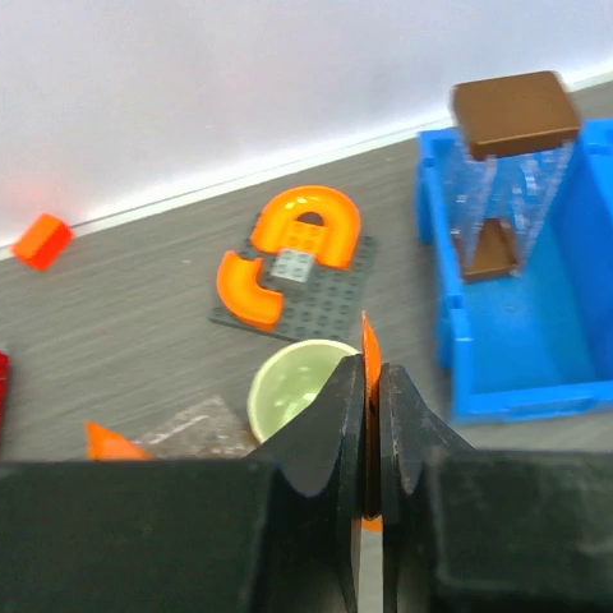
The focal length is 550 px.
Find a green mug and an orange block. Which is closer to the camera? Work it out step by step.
Green mug: at (294, 373), depth ≈ 39.7 cm
Orange block: at (38, 248), depth ≈ 52.8 cm
Compare the depths: 39.7 < 52.8
Answer: green mug
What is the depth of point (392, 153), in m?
0.618
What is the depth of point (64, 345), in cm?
50.5
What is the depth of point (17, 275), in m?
0.541
